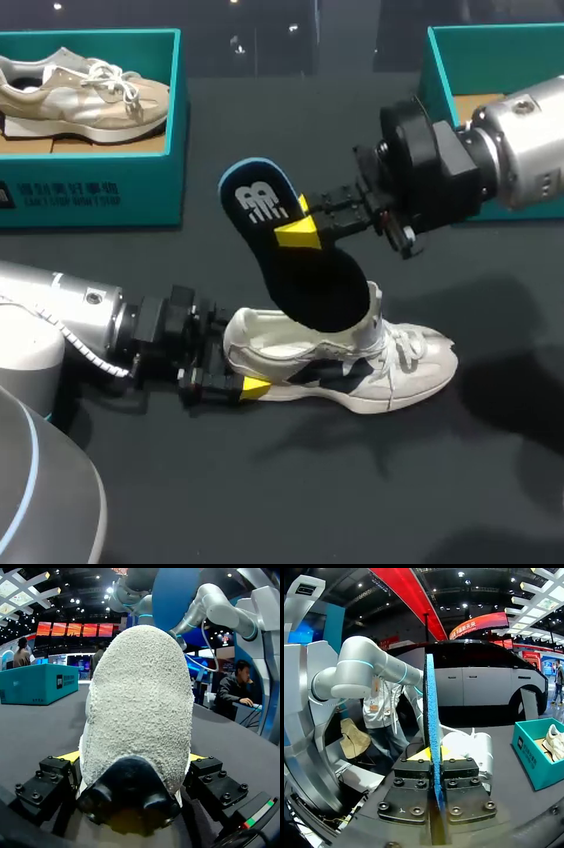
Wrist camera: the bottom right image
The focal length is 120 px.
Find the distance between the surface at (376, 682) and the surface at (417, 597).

roughly 471 cm

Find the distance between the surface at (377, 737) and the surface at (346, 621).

roughly 505 cm

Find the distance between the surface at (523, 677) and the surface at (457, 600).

roughly 417 cm

